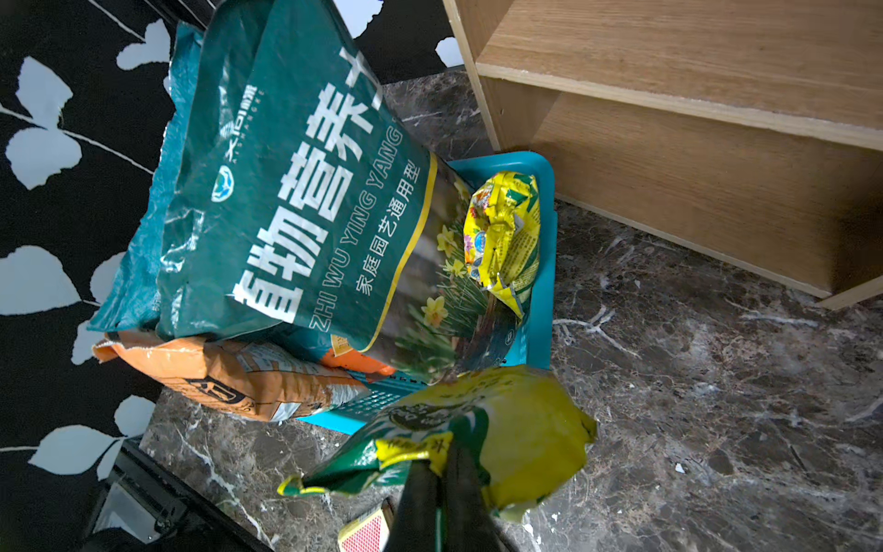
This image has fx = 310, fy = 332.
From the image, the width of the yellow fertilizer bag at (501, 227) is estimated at 2 in.
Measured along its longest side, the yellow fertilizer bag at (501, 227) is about 4 in.
